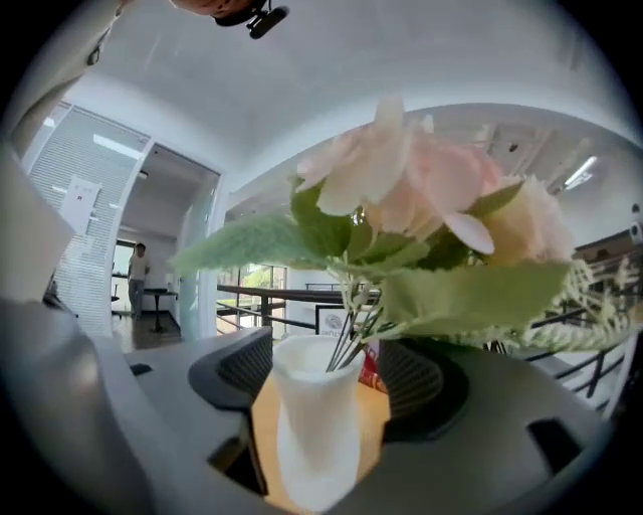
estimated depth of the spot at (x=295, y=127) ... 1.35 metres
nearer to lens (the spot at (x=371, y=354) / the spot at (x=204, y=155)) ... the spot at (x=371, y=354)
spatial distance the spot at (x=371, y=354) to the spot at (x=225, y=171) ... 2.23 metres
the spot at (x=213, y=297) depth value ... 1.37 metres
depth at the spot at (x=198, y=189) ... 1.68 metres
